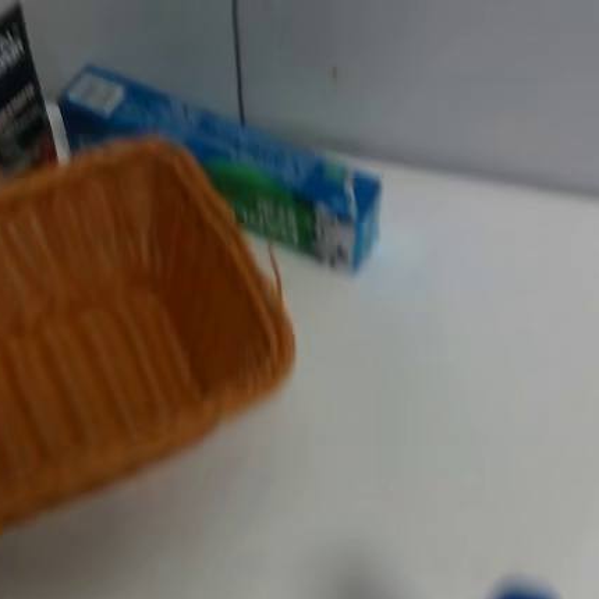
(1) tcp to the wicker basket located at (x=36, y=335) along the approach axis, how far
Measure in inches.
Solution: Estimated 15.3 in.
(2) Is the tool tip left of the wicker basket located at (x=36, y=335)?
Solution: No
